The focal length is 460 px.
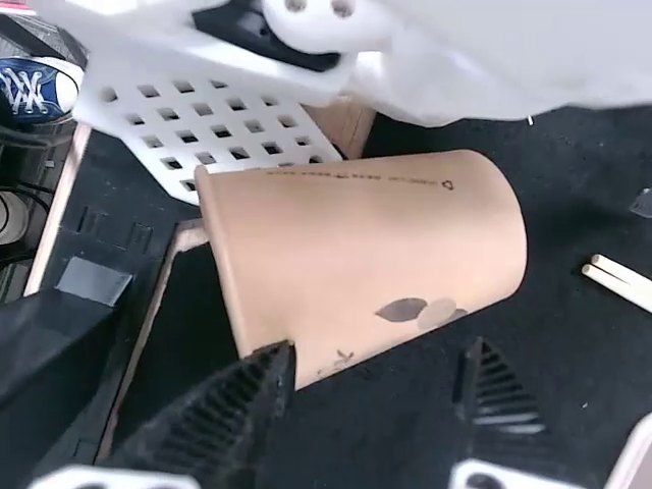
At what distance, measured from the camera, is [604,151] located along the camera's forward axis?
16.8cm

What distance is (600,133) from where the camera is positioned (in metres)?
0.166

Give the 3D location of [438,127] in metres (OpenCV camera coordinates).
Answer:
(0.041, -0.038, 0.160)

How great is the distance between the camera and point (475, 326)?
17.9 cm

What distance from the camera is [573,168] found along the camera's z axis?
168 millimetres

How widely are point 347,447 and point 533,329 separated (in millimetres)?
88

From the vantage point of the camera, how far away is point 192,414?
0.295 feet

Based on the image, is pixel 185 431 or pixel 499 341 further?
pixel 499 341

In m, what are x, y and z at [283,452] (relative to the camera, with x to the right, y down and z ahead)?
(-0.014, 0.085, 0.184)

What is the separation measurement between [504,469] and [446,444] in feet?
0.419

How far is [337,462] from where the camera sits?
189 millimetres

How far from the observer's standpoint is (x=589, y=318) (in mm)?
187

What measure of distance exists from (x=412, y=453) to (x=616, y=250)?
0.115 m

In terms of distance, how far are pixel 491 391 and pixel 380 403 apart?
3.85 inches

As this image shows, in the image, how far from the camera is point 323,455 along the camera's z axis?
0.187 m

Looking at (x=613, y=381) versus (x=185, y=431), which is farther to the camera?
(x=613, y=381)

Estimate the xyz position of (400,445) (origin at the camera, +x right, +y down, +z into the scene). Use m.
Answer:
(0.033, 0.085, 0.191)

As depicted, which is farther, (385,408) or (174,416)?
(385,408)

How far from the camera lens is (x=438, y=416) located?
7.45 inches

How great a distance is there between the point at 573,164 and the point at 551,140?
1.3 cm
